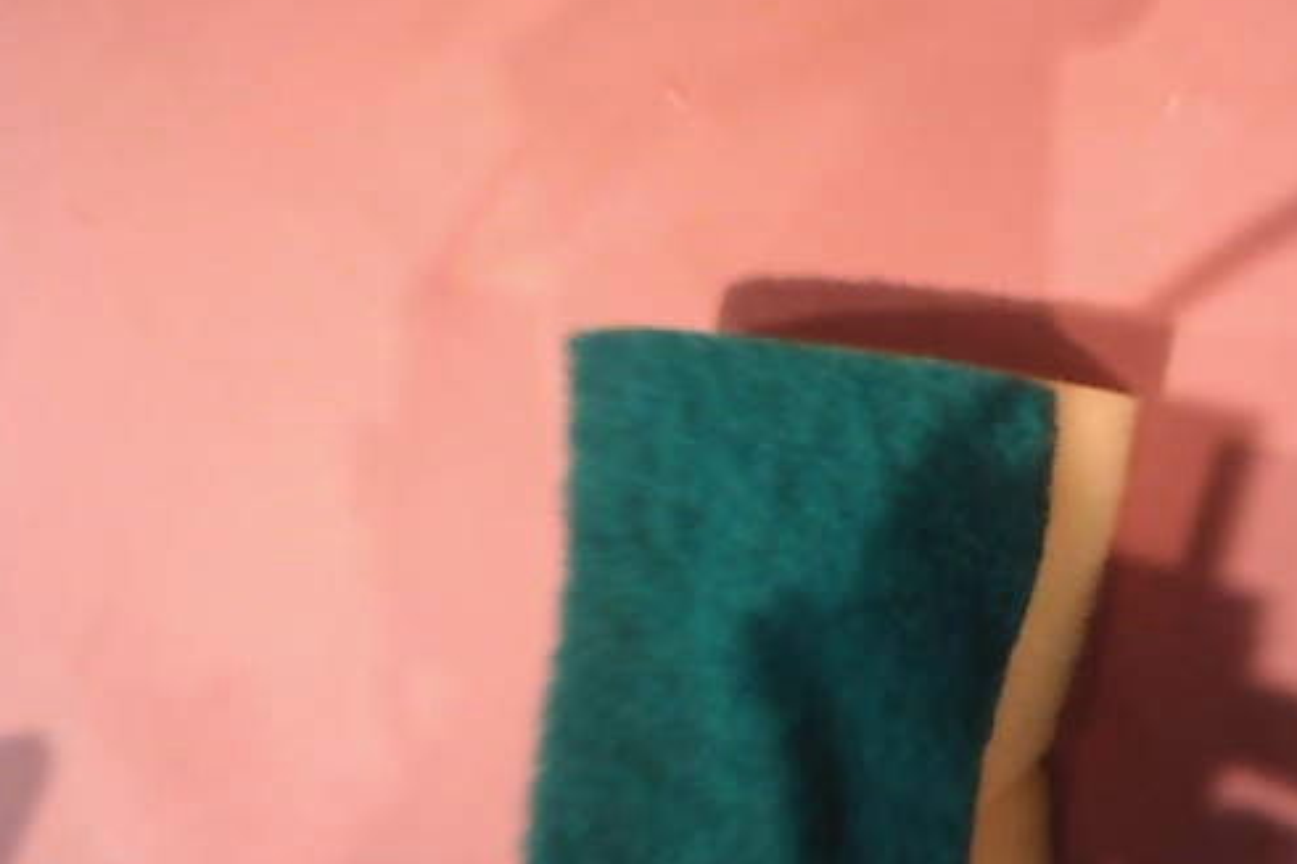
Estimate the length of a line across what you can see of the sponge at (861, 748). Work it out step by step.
Actual size ≈ 6.9 cm
Opposite edges: (548, 710), (1038, 770)
Apparent size = √((1038 − 548)² + (770 − 710)²) = 494 px
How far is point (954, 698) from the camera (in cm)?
13.8
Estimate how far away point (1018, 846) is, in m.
0.14
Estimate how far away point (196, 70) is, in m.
0.28
